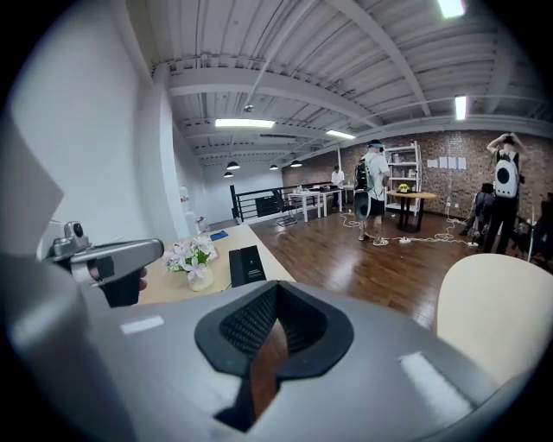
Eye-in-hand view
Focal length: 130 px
the telephone at 248,263 depth value: 0.5 meters.
Euclidean distance the point at 301,239 to the telephone at 248,263: 2.1 meters.
the point at 279,181-the point at 341,238 closer to camera: The point at 341,238.
estimated depth of the point at 328,148: 5.0 meters.
which farther the point at 340,134 vs the point at 301,239: The point at 340,134.
estimated depth of the point at 175,181: 1.4 meters.
